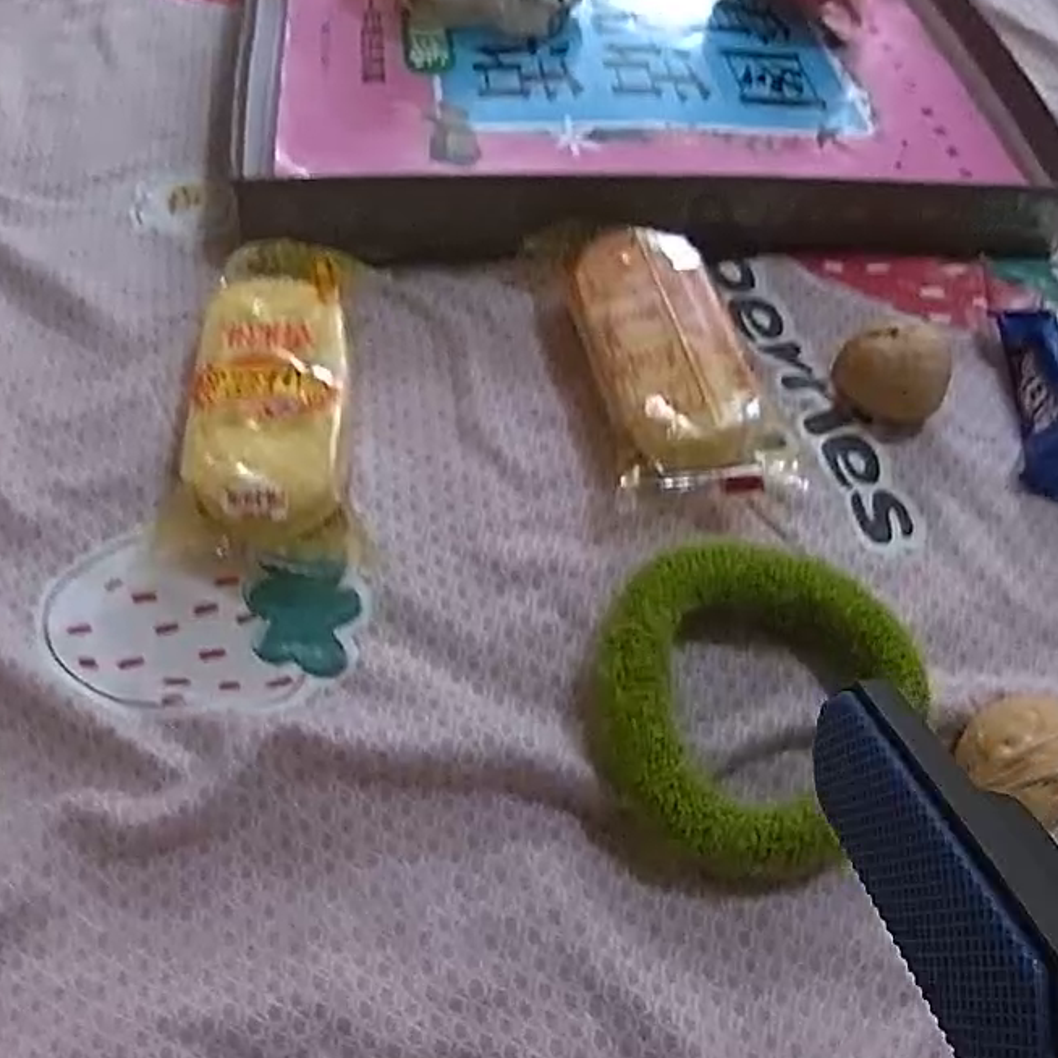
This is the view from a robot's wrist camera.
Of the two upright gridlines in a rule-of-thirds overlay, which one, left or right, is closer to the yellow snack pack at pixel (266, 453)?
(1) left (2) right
1
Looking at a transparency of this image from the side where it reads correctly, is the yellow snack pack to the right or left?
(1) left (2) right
1
